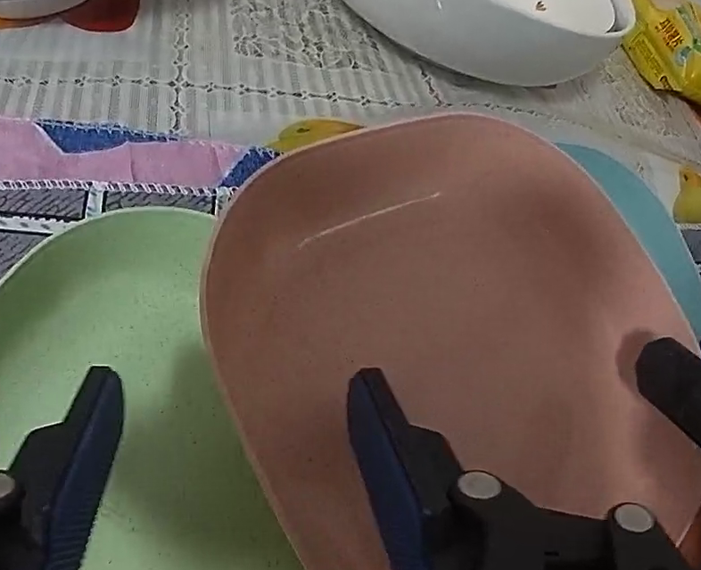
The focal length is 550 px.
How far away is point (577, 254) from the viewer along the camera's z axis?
0.168 metres

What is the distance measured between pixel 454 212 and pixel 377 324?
1.81 inches

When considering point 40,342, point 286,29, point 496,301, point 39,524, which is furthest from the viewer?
point 286,29

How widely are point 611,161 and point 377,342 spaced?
0.163 meters

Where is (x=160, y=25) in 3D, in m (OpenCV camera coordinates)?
(-0.085, -0.122, 0.226)

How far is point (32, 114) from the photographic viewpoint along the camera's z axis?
0.594ft

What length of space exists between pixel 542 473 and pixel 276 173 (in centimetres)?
10.9

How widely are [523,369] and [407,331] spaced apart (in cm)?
3.9

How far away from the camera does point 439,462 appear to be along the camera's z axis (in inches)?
3.49

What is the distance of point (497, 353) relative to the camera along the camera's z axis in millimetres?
153

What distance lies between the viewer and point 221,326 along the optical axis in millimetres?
108

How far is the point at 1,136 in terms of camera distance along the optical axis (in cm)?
16.2

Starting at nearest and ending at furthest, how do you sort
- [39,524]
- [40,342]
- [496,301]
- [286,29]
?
[39,524]
[40,342]
[496,301]
[286,29]

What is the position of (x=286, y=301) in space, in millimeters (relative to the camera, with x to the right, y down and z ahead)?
(-15, 4, 133)

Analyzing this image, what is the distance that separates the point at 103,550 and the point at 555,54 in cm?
25.8

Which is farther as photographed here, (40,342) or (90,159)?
(90,159)

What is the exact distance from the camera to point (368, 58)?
0.840 ft

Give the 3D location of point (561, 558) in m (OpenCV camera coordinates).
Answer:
(0.034, 0.041, 0.072)

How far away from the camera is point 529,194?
0.552 ft

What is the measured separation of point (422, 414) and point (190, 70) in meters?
0.171

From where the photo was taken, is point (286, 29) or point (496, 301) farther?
point (286, 29)

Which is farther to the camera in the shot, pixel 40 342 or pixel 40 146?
pixel 40 146

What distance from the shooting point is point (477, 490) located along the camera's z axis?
0.081 metres
